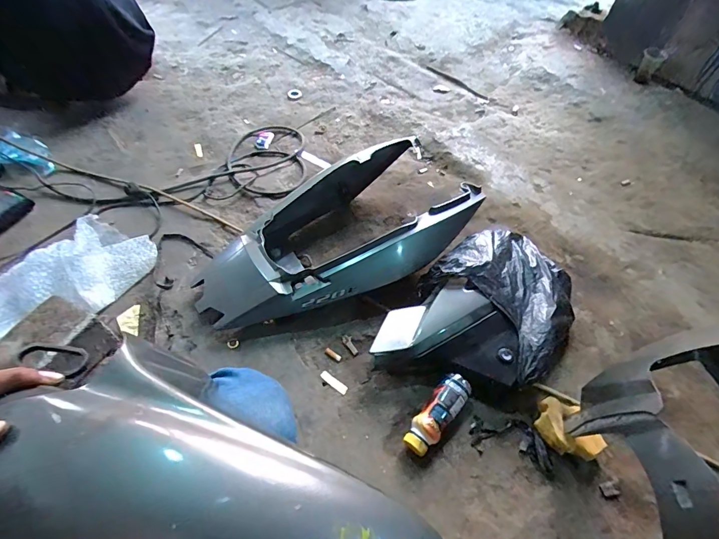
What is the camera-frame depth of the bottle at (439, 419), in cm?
65.8
